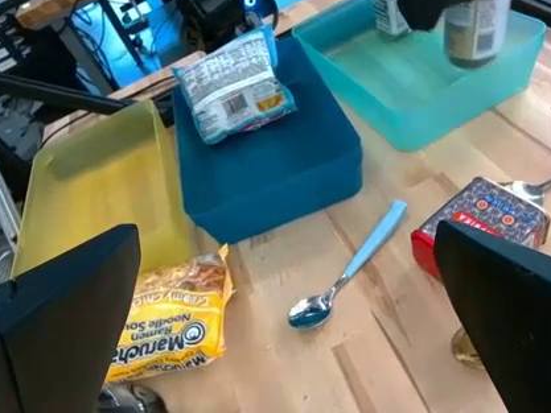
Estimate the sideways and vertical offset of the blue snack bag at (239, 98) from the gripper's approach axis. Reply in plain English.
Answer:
The alignment correction needed for the blue snack bag at (239, 98) in gripper coordinates is 0.03 m left and 0.05 m down.
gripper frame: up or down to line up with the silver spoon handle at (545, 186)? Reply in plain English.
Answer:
To aim directly at the silver spoon handle at (545, 186), the end effector must shift, in its own frame, down.
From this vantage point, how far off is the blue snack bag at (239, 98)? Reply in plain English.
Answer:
The distance from the camera to the blue snack bag at (239, 98) comes out to 0.54 m.
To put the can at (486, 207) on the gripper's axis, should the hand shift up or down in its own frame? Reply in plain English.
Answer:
For pointing at the can at (486, 207), the required vertical shift in the gripper's frame is down.
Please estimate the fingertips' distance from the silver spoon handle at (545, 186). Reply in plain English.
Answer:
Straight-line range from the fingertips to the silver spoon handle at (545, 186): 0.37 m.
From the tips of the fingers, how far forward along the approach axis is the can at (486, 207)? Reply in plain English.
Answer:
Ignoring sideways offset, the can at (486, 207) is ahead of the fingertips along the tool axis by 0.21 m.
